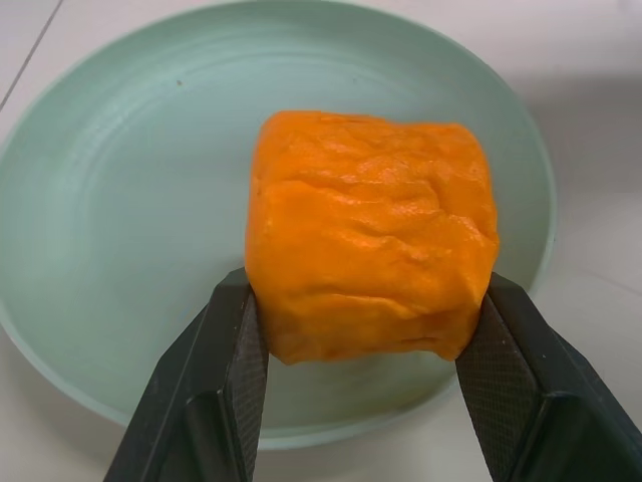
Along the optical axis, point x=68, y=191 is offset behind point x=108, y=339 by 0.034 m.
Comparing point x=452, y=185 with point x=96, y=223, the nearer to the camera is point x=452, y=185.
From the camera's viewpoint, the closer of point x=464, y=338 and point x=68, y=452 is point x=464, y=338.
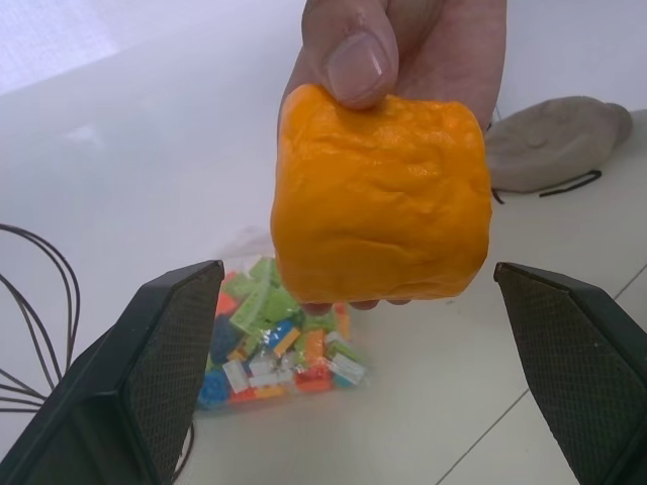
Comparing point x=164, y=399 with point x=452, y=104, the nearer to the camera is point x=164, y=399.
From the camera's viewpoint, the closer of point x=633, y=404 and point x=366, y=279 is point x=633, y=404.
